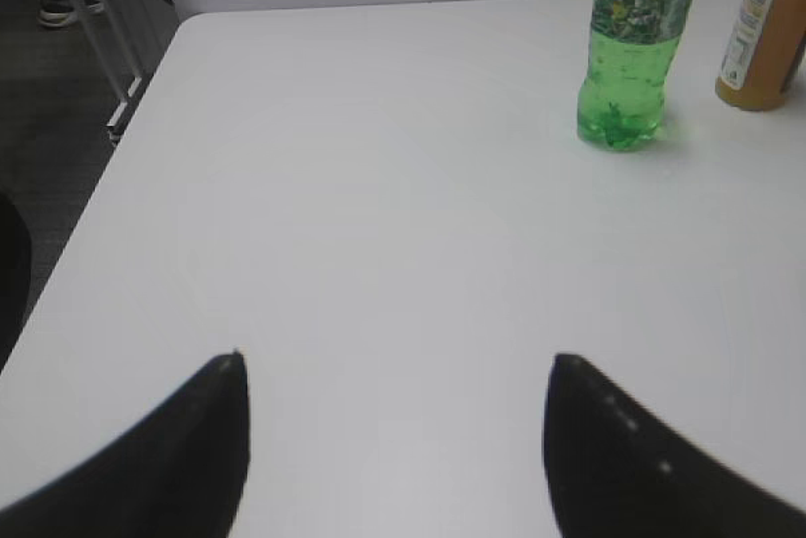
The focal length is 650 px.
The sprite seen at [634, 40] within 700 mm of the fingers' ends? Return a boolean.

True

